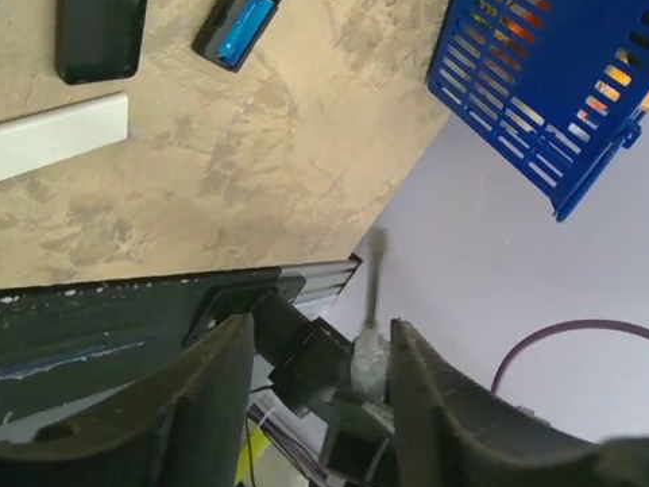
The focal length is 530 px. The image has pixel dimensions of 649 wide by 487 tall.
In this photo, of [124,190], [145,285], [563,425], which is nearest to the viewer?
[124,190]

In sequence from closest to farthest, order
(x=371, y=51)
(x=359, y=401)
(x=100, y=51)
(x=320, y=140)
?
(x=359, y=401) < (x=100, y=51) < (x=371, y=51) < (x=320, y=140)

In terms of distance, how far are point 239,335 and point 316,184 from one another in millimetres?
417

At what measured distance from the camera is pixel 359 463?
0.785ft

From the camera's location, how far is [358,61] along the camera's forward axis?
43.6cm

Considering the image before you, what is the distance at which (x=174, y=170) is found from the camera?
0.343 m

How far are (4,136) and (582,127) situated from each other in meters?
0.432

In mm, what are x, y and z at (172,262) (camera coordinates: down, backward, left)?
(15, -413, 118)

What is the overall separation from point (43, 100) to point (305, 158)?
0.262 metres

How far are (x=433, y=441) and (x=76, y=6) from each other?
22.2cm

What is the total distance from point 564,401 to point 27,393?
2.154 ft

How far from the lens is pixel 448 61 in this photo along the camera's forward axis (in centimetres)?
53.3

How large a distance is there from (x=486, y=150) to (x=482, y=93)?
239 mm

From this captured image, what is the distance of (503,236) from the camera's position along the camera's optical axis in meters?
0.746

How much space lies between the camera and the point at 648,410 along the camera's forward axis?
2.218ft

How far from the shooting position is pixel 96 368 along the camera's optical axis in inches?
16.18

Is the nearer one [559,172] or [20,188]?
[20,188]

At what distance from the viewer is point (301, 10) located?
0.336 metres

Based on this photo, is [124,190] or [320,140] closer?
[124,190]

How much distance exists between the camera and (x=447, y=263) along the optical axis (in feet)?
2.565

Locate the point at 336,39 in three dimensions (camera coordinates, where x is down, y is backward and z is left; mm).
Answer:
(-152, -390, -9)

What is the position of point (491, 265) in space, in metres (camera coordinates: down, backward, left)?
(0.031, -0.754, -0.243)
